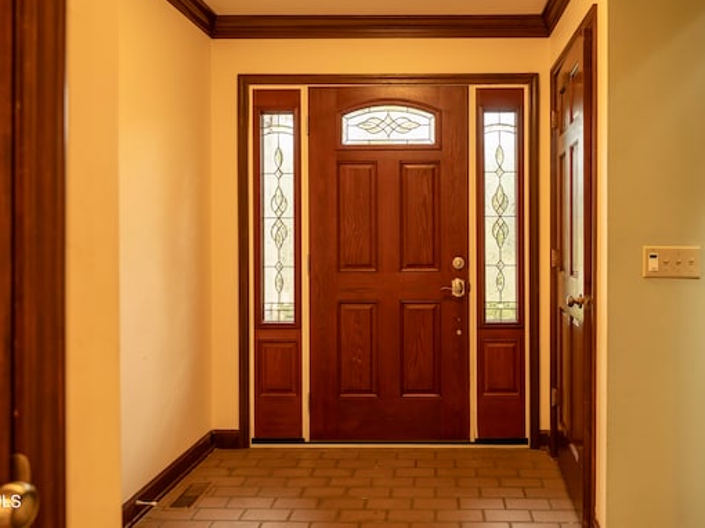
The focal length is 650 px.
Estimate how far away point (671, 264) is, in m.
2.38
